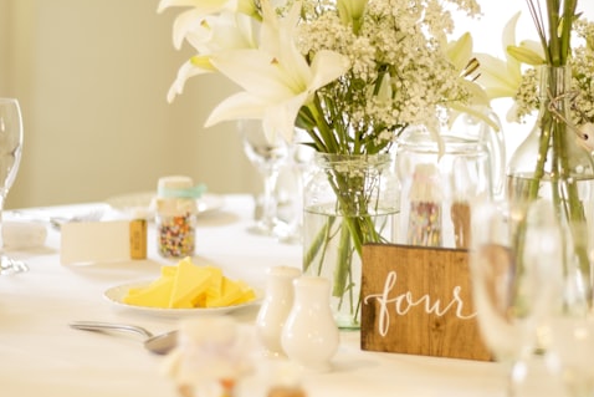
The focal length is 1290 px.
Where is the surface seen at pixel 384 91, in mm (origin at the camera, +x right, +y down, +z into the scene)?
(118, -144, 1745)

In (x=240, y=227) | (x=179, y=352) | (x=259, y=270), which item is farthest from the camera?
(x=240, y=227)

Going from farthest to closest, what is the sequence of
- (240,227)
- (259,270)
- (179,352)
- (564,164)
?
1. (240,227)
2. (259,270)
3. (564,164)
4. (179,352)

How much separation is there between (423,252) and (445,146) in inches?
7.8

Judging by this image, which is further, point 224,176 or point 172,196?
point 224,176

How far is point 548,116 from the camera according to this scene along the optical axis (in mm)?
1700

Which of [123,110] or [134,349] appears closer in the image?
[134,349]

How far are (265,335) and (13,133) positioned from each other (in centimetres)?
77

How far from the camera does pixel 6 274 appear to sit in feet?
7.12

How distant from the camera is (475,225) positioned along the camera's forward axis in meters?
1.14

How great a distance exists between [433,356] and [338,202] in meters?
0.26

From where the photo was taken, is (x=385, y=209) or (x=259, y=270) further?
(x=259, y=270)

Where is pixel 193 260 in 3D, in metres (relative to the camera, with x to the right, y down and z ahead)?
(-0.18, 0.11, 2.27)

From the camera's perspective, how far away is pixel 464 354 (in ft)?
5.42

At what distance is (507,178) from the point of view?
5.67 feet

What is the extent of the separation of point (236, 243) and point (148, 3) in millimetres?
3233

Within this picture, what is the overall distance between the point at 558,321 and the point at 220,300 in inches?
34.5

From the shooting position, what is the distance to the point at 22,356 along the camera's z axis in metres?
1.66

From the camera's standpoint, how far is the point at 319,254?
5.94 ft

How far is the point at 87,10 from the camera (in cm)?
532

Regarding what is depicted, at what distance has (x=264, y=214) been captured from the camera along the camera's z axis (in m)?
2.59

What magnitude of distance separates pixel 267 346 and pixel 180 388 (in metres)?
0.39

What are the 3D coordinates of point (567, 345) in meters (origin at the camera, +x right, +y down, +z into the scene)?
(0.23, 0.12, 1.08)
